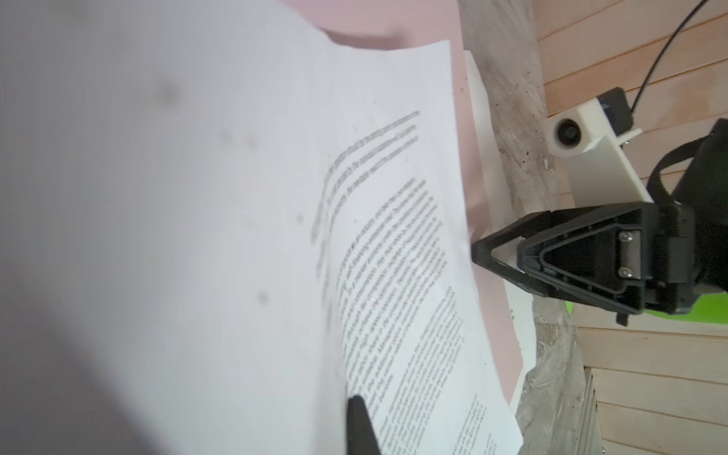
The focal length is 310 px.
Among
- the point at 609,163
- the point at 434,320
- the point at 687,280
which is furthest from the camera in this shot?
the point at 609,163

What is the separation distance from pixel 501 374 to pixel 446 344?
0.102m

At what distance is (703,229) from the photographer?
23.9cm

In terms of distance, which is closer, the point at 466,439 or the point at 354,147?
the point at 354,147

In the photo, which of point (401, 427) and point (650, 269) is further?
point (650, 269)

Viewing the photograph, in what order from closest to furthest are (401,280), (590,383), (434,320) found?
(401,280)
(434,320)
(590,383)

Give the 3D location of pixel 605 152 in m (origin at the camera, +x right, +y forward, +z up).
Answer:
(0.173, 0.234, 0.050)

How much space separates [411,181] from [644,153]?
570 millimetres

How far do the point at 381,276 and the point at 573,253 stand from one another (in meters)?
0.158

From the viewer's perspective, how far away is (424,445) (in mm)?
160

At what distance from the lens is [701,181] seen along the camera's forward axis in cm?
24.0

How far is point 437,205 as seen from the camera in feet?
0.638

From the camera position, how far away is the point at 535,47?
523 millimetres

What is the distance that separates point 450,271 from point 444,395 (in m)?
0.069

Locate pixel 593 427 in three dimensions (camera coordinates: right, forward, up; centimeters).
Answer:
(42.3, 58.4, -34.6)

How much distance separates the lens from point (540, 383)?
357 millimetres

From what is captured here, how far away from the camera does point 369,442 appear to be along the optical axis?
0.073 m

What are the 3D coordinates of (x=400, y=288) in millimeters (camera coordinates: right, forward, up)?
(18, 157, -29)

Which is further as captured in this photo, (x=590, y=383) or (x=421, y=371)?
(x=590, y=383)

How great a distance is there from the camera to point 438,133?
0.672 ft

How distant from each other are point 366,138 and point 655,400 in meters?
0.764

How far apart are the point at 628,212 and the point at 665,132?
44.8 centimetres

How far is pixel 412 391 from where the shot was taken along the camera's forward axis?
158 millimetres
